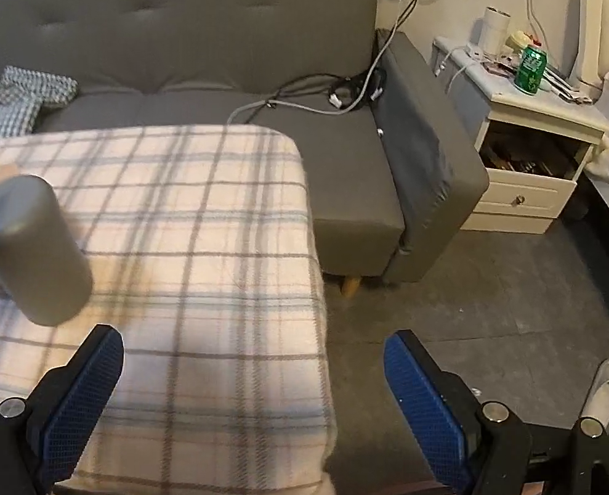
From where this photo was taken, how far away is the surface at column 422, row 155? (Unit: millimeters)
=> 649 millimeters.
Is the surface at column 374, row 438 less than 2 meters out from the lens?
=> Yes.
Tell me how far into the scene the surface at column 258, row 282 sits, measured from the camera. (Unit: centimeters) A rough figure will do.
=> 30 centimeters.
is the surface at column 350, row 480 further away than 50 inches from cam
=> No.
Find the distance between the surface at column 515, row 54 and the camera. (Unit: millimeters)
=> 927 millimeters.
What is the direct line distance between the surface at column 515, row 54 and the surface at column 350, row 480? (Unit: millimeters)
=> 1202 millimeters.
